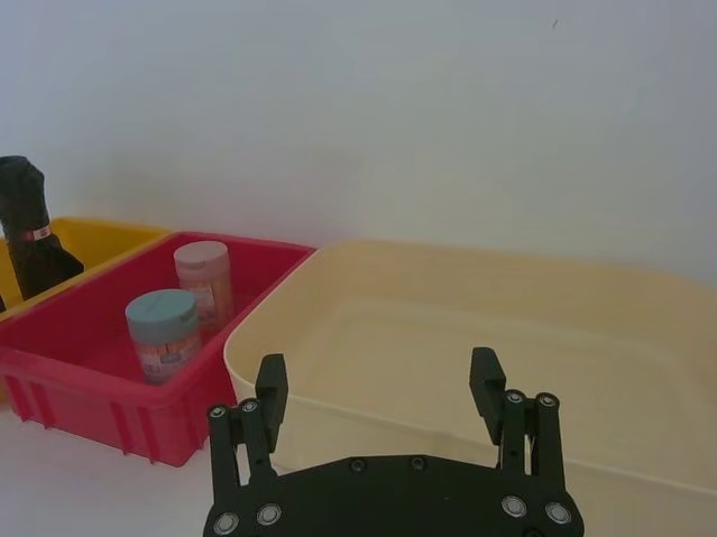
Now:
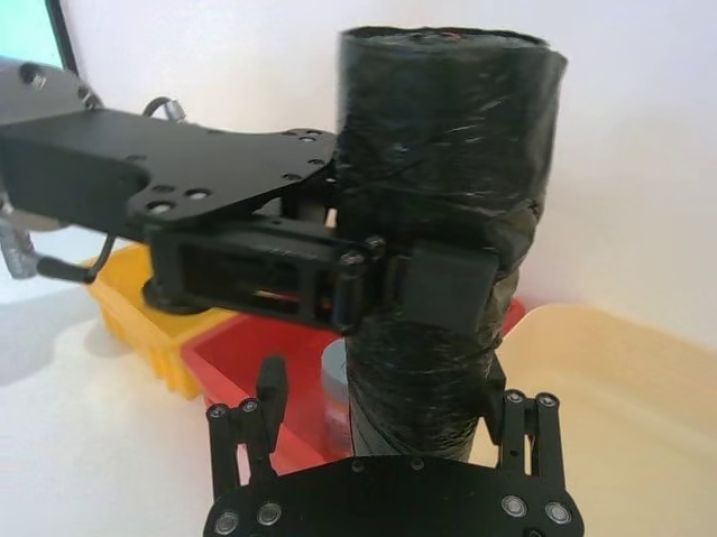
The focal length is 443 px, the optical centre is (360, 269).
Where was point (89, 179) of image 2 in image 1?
out of view
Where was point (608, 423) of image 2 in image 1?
[401, 325]
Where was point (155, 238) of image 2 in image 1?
moved
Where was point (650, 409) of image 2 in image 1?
[429, 307]
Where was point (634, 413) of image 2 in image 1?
[419, 313]
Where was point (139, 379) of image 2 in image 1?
out of view
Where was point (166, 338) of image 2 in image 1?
out of view
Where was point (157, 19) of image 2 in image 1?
out of view
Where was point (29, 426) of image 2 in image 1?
out of view
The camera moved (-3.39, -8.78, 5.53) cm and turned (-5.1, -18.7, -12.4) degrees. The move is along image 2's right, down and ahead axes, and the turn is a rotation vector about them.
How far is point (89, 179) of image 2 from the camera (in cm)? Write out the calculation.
Same point in image 1: out of view, so can't triangulate
Depth by eye: about 13.8 cm
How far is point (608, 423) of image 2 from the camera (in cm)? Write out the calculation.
Same point in image 1: (401, 325)
Lens distortion: small
Without the rotation = (401, 325) rotated by (5.1, 18.7, 12.4) degrees = (545, 313)
Parallax in y = 313 - 423 = -110 px
Pixels from centre = 313 - 269 = 44 px
Depth = (focal length * move down - pixels from centre * move ahead) / parallax = (443 * (-8.78) - 44 * 5.53) / (-110) = (-3889.54 - 243.32) / (-110) = -4132.86 / (-110) = 37.6 cm
